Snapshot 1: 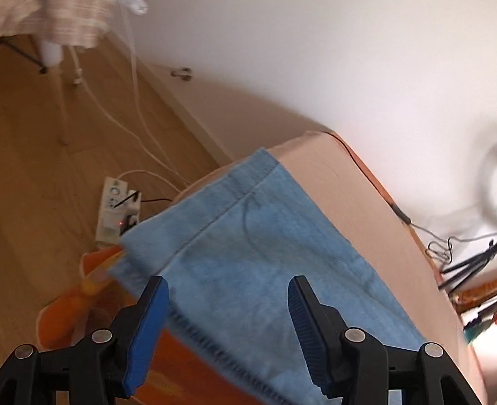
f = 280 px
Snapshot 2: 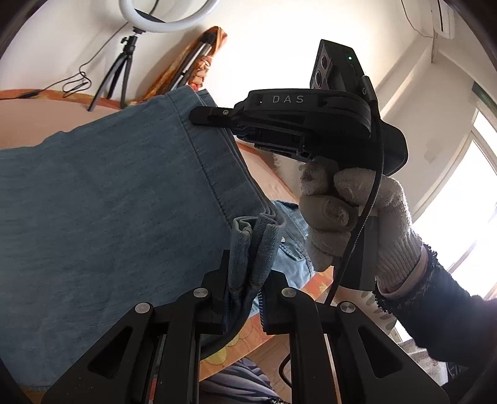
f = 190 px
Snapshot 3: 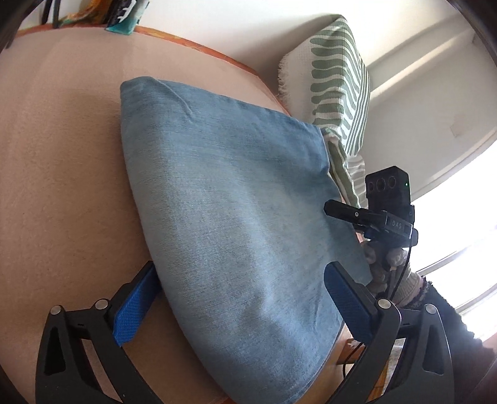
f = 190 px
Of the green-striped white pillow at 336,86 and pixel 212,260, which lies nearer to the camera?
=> pixel 212,260
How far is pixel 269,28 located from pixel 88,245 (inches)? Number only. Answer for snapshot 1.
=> 27.1
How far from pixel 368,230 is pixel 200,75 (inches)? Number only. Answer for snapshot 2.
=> 18.9
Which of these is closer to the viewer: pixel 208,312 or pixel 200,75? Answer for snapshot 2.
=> pixel 208,312
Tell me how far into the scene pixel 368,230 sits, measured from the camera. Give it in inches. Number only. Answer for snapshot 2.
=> 4.6
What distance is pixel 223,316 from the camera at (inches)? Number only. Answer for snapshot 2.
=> 2.6
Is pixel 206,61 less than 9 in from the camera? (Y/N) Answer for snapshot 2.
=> N
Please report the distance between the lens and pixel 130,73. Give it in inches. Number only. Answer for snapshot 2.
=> 13.6
